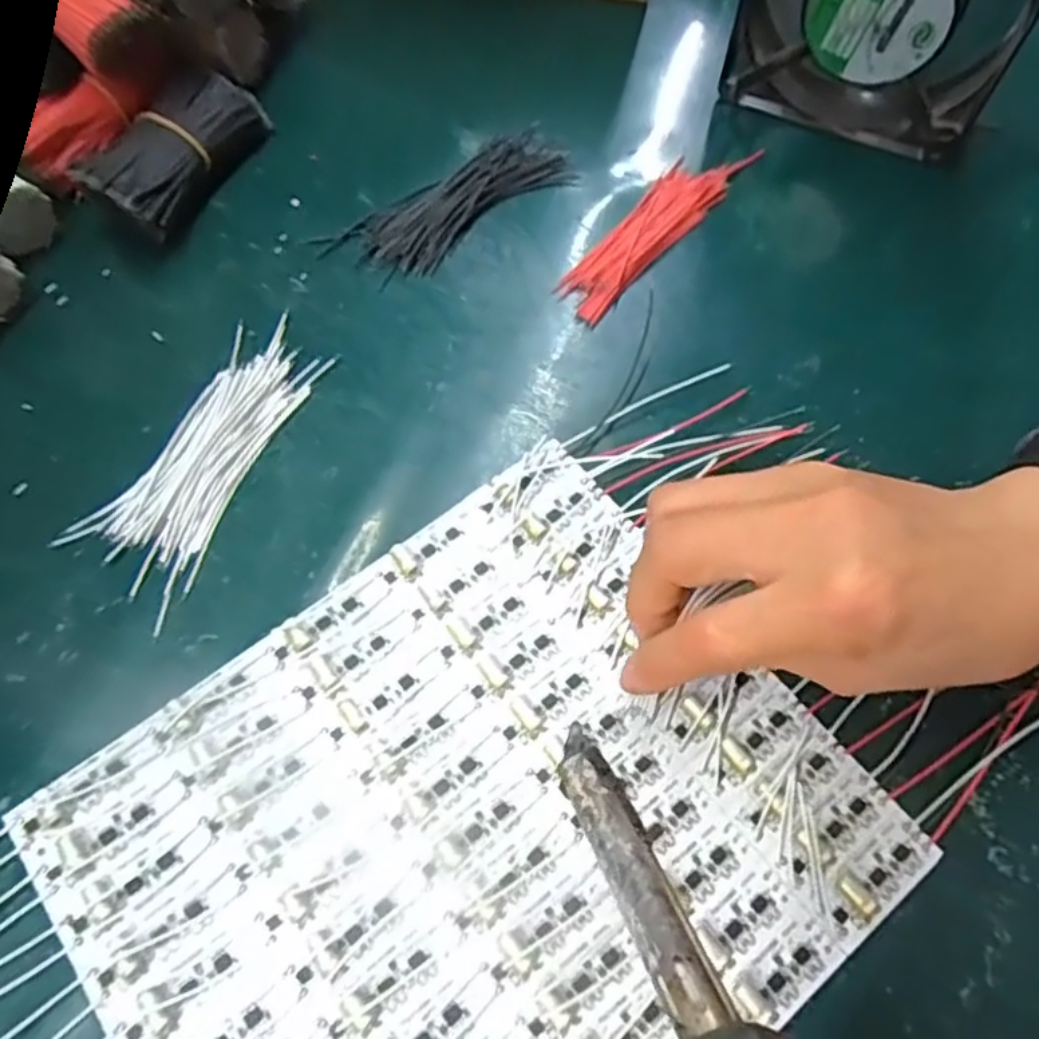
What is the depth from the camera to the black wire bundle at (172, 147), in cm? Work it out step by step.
Opposite edges: (117, 213), (243, 87)
Physical size across the line of sight ≈ 8.2 cm
Size in pixels = √((243 − 117)² + (213 − 87)²) = 178 px
Focal length ≈ 790 px
Depth = focal length × physical size / size in pixels = 790 × 8.2 / 178 = 36.4 cm
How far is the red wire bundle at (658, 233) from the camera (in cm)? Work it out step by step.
Opposite edges: (584, 324), (760, 149)
Physical size across the line of sight ≈ 11.5 cm
Size in pixels = √((760 − 584)² + (324 − 149)²) = 248 px
Depth = focal length × physical size / size in pixels = 790 × 11.5 / 248 = 36.6 cm
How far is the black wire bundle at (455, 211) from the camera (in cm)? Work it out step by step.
Opposite edges: (320, 255), (537, 133)
Physical size across the line of sight ≈ 11.6 cm
Size in pixels = √((537 − 320)² + (255 − 133)²) = 249 px
Depth = focal length × physical size / size in pixels = 790 × 11.6 / 249 = 36.8 cm
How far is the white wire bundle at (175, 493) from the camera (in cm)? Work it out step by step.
Opposite edges: (335, 359), (129, 596)
Physical size across the line of sight ≈ 12.5 cm
Size in pixels = √((335 − 129)² + (596 − 359)²) = 314 px
Depth = focal length × physical size / size in pixels = 790 × 12.5 / 314 = 31.4 cm
